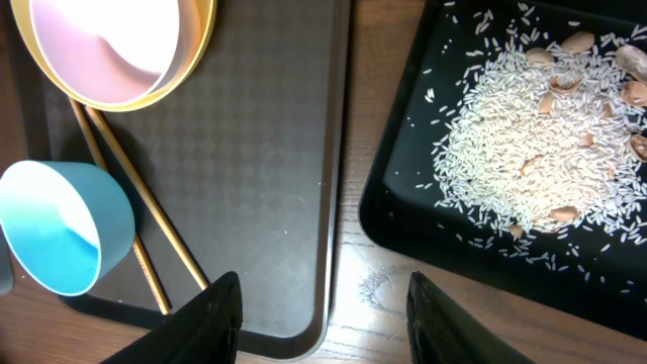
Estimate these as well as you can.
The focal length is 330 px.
In this photo, of the point at [391, 142] and the point at [284, 316], the one closer to the camera is the point at [391, 142].
In this photo, of the point at [243, 161] and the point at [561, 31], the one closer to the camera is the point at [561, 31].
In this photo, of the point at [267, 43] and the point at [82, 248], the one closer to the camera is the point at [267, 43].
The point at [496, 286] has a depth from the camera of 0.23 metres.
